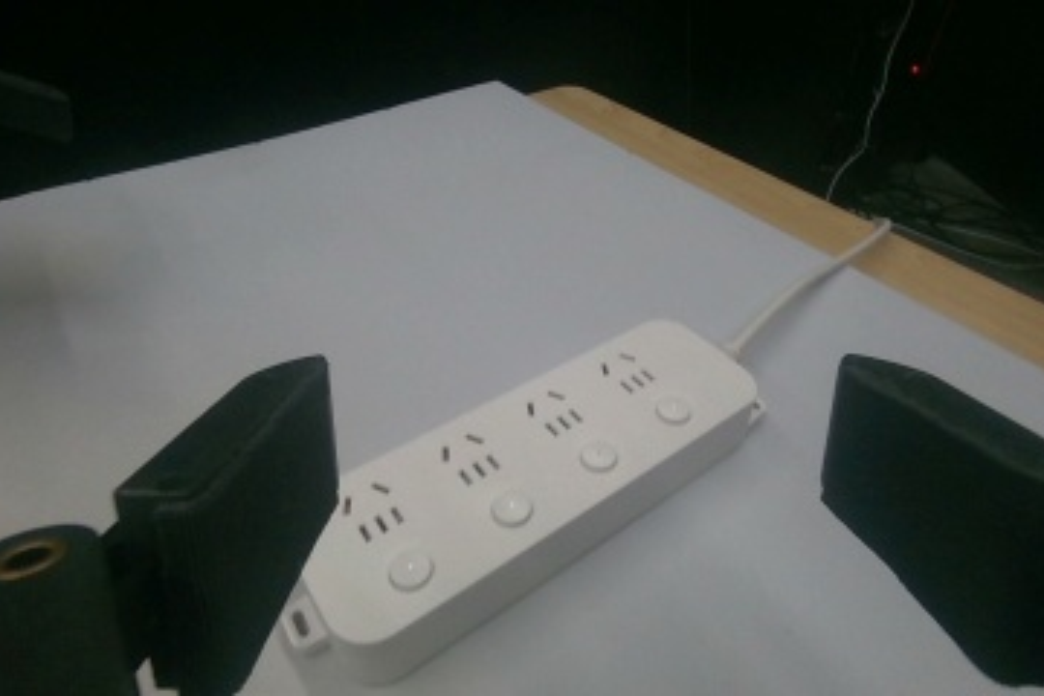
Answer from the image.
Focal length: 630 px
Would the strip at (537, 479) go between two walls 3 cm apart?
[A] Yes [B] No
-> B
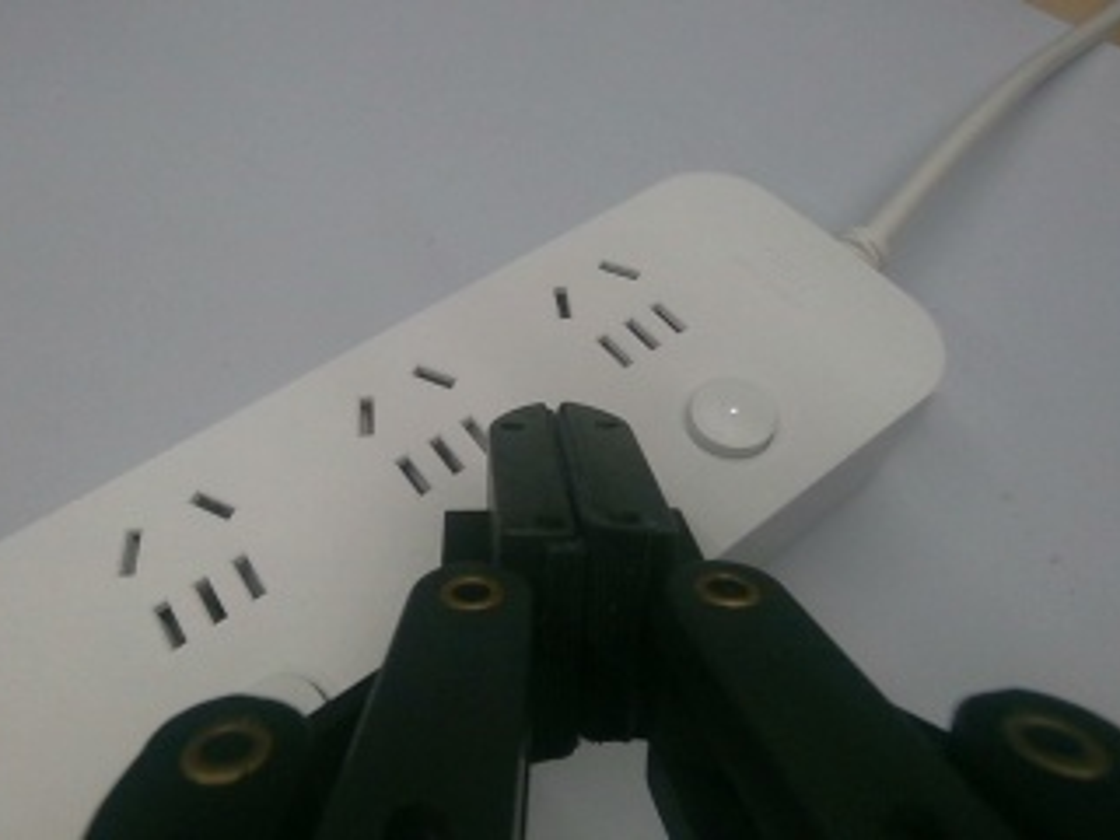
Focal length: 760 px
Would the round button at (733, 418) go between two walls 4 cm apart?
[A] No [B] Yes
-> B
